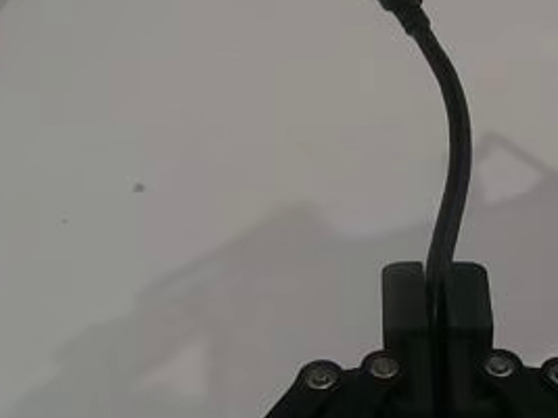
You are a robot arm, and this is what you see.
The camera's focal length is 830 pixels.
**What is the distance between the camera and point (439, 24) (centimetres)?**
about 37.4 cm

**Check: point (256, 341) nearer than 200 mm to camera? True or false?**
false

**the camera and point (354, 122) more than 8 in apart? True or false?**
true

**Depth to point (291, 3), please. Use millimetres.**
about 439 mm

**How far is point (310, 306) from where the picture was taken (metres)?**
about 0.313 m

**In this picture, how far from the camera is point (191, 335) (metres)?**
about 0.331 m

